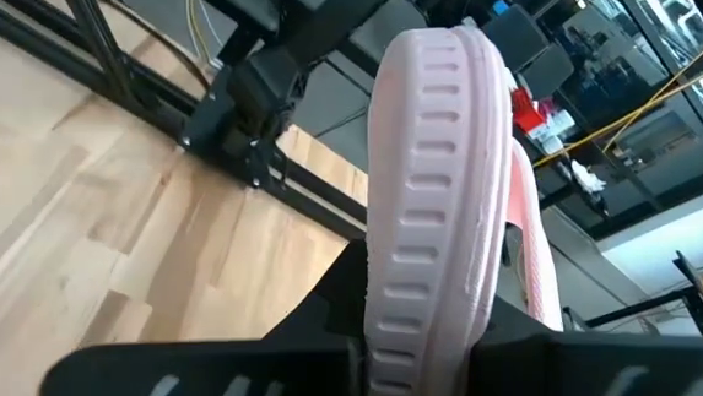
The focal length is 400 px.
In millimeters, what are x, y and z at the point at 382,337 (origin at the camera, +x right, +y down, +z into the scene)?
(5, 22, 62)

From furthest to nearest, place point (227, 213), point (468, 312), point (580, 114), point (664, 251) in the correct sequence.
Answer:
point (664, 251) → point (580, 114) → point (227, 213) → point (468, 312)

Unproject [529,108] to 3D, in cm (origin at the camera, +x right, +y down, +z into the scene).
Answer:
(106.6, -53.7, 235.5)

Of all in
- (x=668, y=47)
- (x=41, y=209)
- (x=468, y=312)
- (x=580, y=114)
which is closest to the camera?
(x=468, y=312)

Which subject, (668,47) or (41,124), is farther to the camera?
(668,47)

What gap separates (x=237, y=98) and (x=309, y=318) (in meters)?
0.46

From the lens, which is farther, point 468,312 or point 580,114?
point 580,114

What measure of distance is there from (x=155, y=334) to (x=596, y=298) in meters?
4.50

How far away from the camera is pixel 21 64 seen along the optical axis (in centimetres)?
44.5

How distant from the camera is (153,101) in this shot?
51.8cm

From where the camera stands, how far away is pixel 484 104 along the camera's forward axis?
0.212 feet

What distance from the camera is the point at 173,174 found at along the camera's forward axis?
1.660 feet

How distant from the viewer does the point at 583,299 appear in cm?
370.5

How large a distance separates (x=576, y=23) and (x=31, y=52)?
4205 mm

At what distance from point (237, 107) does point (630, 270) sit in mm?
5702

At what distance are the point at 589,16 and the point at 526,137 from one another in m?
1.95

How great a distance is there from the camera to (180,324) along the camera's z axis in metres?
0.42

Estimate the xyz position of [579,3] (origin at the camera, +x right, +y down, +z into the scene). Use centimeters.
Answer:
(203.5, -174.1, 347.0)

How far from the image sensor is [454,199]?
0.06 metres

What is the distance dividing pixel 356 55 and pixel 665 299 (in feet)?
11.52

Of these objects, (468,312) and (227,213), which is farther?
(227,213)

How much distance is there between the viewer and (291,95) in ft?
1.57

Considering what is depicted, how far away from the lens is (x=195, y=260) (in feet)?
1.52
